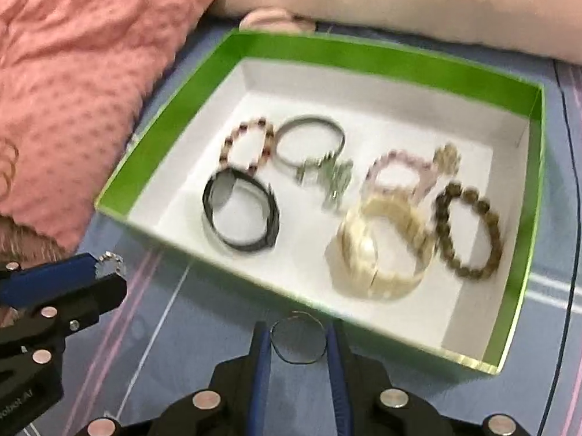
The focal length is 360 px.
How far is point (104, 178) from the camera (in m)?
0.315
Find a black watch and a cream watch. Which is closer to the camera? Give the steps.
Black watch: at (218, 189), depth ≈ 27.5 cm
Cream watch: at (357, 239), depth ≈ 20.8 cm
Comparison: 20.8 < 27.5
Closer to the camera: cream watch
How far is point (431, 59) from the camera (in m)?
0.229
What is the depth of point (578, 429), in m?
0.162
